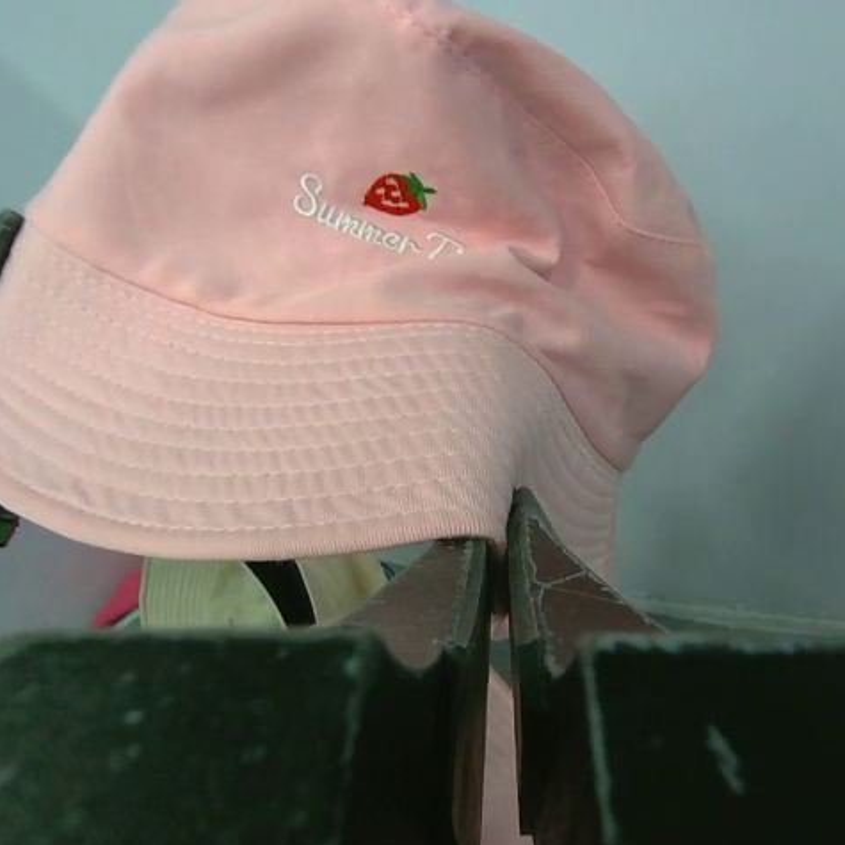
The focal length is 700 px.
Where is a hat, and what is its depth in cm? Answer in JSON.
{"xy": [351, 303], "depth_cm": 16.2}
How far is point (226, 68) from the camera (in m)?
0.16
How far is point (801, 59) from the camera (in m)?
0.34
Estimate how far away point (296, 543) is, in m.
0.13
